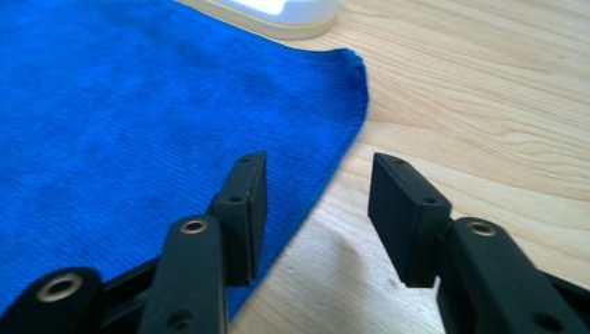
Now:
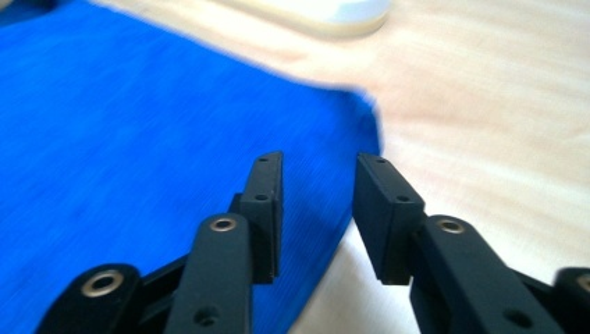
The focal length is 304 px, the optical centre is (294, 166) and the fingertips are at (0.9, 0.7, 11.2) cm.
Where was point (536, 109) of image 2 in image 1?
[471, 111]
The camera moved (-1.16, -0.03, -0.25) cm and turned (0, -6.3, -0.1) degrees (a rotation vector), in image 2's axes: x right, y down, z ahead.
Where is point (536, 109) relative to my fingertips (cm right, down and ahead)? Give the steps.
In image 1: (471, 111)
Lens distortion: small, but the parallax is too slight for a reliable depth
Estimated depth ≈ 16.2 cm
Right of the camera ≈ 13.1 cm
Down from the camera ≈ -3.1 cm
Offset = (right, down, depth) - fingertips = (13.1, -3.1, 16.2) - (0.9, 0.7, 11.2) = (12.2, -3.8, 5.0) cm
Between the fingers? no
